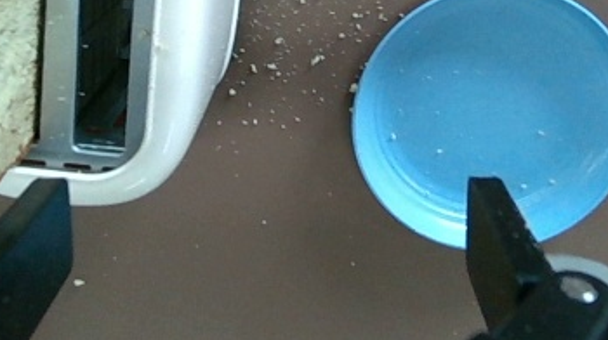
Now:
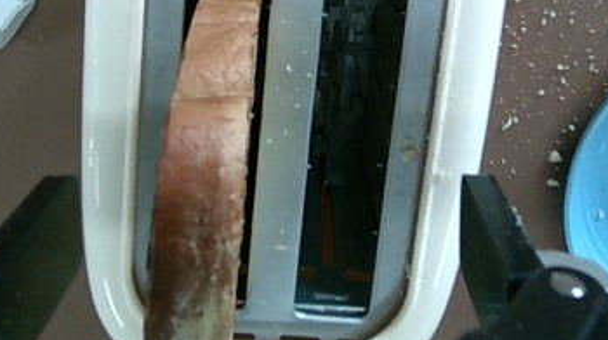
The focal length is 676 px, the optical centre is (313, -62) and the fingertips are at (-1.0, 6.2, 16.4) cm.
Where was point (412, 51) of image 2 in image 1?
out of view
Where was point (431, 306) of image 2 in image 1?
[163, 144]
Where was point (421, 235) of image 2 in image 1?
[150, 89]
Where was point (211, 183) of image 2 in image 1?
out of view
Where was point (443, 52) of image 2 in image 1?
out of view
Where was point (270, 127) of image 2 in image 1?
[51, 13]
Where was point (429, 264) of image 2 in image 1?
[159, 112]
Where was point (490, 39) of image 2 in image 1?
out of view
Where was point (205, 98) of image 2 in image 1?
out of view
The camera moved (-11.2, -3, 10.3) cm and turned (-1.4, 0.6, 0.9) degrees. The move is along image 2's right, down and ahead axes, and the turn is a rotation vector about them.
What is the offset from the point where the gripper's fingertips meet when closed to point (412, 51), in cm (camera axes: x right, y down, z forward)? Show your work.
Same point in image 1: out of view, so can't triangulate
Estimated depth ~ 20.5 cm
Right of the camera = (x - centre x) * depth / focal length = (412 - 313) * 20.5 / 676 = 3.0 cm
Down from the camera = (y - centre y) * depth / focal length = (51 - (-62)) * 20.5 / 676 = 3.4 cm
From the fingertips = (right, down, depth) - fingertips = (3.0, 3.4, 20.5) - (-1.0, 6.2, 16.4) = (4.0, -2.8, 4.1) cm
Between the fingers? no
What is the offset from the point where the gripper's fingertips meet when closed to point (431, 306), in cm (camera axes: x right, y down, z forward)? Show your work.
Same point in image 1: (163, 144)
Lens distortion: small
Without the rotation = (163, 144) rotated by (1.4, -0.6, -0.9) degrees = (160, 129)
Disparity in x = 160 - 431 = -271 px
Pixels from centre = 160 - 313 = -153 px
Depth = (focal length * move right - pixels from centre * move ahead) / disparity = (676 * (-11.2) - (-153) * 10.3) / (-271) = (-7571.2 - (-1575.9)) / (-271) = -5995.3 / (-271) = 22.1 cm
Right of the camera ~ 3.9 cm
Down from the camera ~ 12.2 cm
From the fingertips = (right, down, depth) - fingertips = (3.9, 12.2, 22.1) - (-1.0, 6.2, 16.4) = (4.9, 6.0, 5.7) cm
Between the fingers? no
